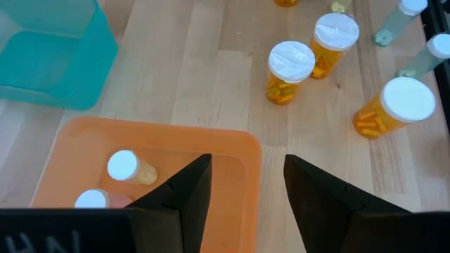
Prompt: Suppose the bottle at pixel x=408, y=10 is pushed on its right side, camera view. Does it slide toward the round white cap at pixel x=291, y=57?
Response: yes

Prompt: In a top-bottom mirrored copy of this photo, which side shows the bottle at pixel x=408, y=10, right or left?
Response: right

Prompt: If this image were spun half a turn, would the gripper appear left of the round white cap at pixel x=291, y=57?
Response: no

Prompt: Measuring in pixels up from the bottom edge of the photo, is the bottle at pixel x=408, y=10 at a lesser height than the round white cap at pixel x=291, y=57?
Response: no

